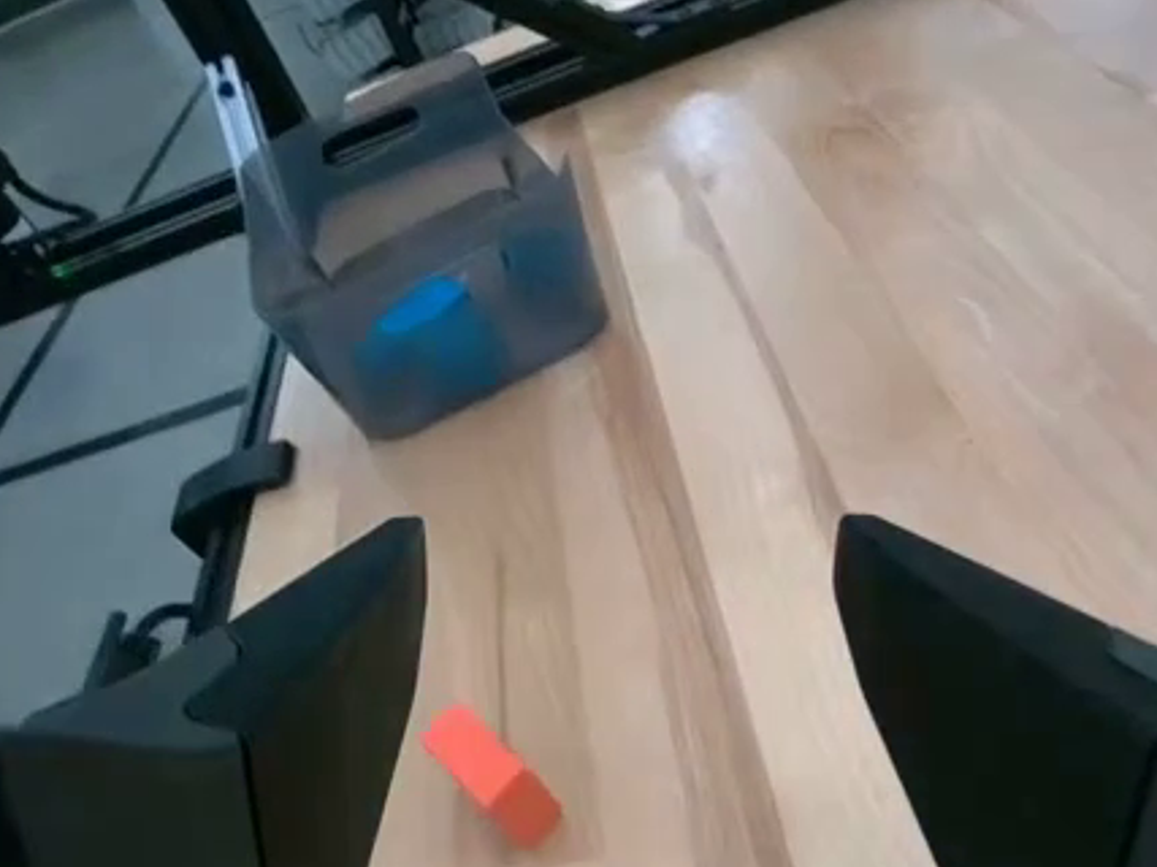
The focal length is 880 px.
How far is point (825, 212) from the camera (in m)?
0.393
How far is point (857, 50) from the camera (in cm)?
48.9
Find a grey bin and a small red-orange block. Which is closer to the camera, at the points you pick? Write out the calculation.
Grey bin: at (426, 296), depth ≈ 34.1 cm
Small red-orange block: at (499, 784), depth ≈ 22.5 cm
Compare the depths: 22.5 < 34.1
Closer: small red-orange block
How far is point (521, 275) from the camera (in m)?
0.352
